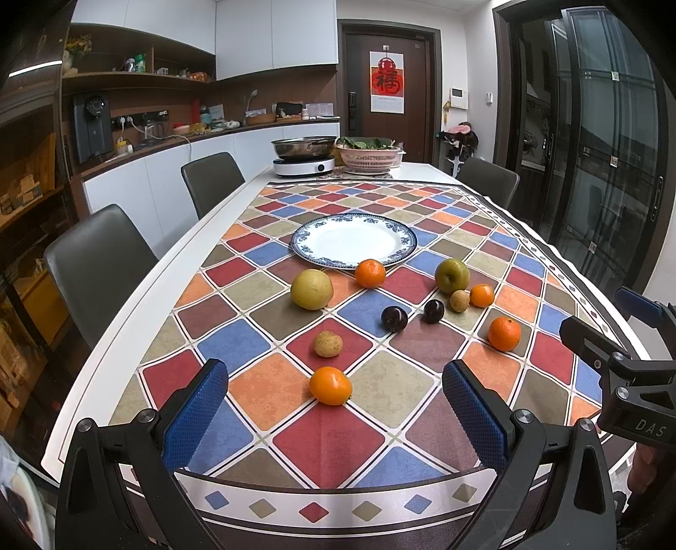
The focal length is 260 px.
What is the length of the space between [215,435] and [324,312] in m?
0.19

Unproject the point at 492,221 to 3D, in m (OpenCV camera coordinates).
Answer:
(0.404, -0.169, 0.565)

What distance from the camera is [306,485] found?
0.495ft

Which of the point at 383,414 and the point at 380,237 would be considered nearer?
the point at 383,414

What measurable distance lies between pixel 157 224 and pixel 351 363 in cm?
119.3

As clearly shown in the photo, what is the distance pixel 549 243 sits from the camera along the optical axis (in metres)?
1.23

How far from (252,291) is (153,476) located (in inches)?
12.65

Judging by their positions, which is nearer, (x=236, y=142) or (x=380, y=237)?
(x=380, y=237)

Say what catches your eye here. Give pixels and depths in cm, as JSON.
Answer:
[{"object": "green pear", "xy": [452, 276], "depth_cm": 30.8}, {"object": "steel pot", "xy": [303, 159], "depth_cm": 90.4}, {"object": "yellow pear", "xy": [312, 289], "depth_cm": 29.0}, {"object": "blue-rimmed white plate", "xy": [406, 237], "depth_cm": 44.8}]

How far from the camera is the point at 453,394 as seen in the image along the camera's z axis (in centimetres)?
9.5

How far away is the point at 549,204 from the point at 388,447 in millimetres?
1871

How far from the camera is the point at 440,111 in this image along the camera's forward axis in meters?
1.90

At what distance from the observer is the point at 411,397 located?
0.21 metres

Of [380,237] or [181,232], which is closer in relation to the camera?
[380,237]

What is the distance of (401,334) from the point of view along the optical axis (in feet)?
0.91

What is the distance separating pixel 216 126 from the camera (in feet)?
5.95

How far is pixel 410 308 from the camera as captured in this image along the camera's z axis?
31.1cm

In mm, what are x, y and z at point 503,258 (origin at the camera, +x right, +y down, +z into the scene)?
(316, -55, 413)
